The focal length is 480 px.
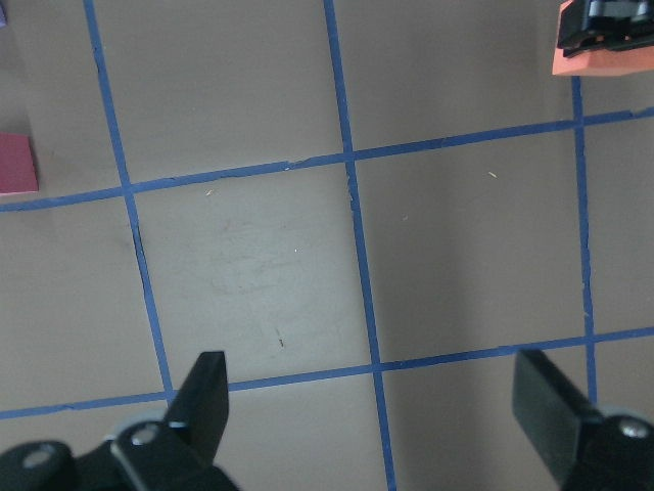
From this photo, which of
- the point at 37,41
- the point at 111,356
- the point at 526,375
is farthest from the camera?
the point at 111,356

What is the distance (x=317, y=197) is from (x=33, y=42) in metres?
0.331

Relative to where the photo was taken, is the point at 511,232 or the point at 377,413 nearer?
the point at 511,232

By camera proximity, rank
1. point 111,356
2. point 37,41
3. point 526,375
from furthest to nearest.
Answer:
1. point 111,356
2. point 37,41
3. point 526,375

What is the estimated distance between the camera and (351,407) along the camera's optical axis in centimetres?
55.1

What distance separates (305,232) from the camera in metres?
0.518

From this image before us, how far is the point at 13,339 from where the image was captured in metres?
0.542

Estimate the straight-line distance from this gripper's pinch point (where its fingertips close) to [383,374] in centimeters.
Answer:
40.3

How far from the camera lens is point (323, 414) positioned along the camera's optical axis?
1.814 feet

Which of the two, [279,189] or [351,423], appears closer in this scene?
[279,189]

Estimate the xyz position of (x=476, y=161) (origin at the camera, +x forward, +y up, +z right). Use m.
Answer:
(0.503, 0.087, 0.148)

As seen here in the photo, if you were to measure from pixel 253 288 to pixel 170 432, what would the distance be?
0.430 meters

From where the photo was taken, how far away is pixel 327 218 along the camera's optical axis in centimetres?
51.5

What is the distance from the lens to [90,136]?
50.3 centimetres

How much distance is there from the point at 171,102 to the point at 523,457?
56.1 centimetres

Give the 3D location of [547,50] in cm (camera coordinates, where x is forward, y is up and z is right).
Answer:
(48.3, 19.6, 21.4)

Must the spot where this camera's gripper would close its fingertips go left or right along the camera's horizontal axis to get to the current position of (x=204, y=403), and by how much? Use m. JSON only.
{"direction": "left", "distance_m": 0.045}

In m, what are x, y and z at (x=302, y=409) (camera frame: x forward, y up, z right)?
(0.552, -0.192, -0.038)

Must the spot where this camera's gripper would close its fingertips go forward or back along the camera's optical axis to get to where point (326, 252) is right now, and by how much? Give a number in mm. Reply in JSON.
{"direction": "forward", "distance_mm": 362}

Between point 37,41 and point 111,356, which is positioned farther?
point 111,356

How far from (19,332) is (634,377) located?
69.9cm

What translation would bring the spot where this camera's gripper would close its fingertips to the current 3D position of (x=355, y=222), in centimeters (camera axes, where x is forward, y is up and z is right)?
(35.6, 6.1, 0.9)

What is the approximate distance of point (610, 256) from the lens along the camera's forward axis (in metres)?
0.518

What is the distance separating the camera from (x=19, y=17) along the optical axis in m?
0.484

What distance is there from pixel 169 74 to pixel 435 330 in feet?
1.295

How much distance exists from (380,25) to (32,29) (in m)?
0.355

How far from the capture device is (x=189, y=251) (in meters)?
0.523
